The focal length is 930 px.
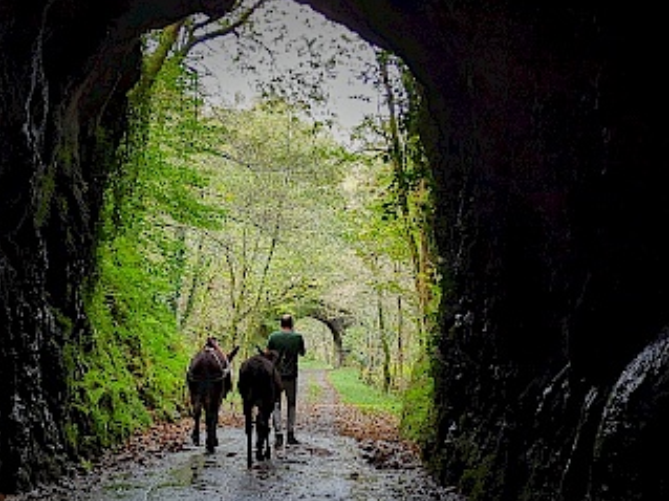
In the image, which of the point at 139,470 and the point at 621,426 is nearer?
the point at 621,426

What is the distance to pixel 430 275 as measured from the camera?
57.8ft

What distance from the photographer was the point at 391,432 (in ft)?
62.1

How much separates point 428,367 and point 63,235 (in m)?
6.18

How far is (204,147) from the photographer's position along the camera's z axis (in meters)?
21.1

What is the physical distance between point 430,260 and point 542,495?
9.47m

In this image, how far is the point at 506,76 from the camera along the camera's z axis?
384 inches

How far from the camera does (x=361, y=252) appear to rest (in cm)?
2501

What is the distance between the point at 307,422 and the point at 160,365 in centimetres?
439

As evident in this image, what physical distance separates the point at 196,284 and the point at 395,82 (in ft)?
38.5

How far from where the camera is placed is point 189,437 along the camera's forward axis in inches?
685

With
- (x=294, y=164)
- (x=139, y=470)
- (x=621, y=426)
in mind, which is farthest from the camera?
(x=294, y=164)

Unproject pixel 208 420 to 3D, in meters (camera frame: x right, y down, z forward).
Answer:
(-2.00, 2.71, 14.70)

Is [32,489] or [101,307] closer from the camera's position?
[32,489]

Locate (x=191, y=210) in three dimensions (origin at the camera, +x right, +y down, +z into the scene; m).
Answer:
(-3.01, -0.84, 19.56)

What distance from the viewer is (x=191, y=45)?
18778 mm

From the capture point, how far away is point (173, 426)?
19601 mm

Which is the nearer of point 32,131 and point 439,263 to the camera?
point 32,131

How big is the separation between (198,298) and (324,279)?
5.86 metres

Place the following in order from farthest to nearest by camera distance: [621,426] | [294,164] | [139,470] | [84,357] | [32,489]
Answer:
[294,164] > [84,357] > [139,470] > [32,489] > [621,426]

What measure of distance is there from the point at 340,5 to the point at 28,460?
7.61 metres

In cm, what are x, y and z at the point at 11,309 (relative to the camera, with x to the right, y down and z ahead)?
(-402, 73, 1133)

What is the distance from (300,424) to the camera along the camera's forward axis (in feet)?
70.8
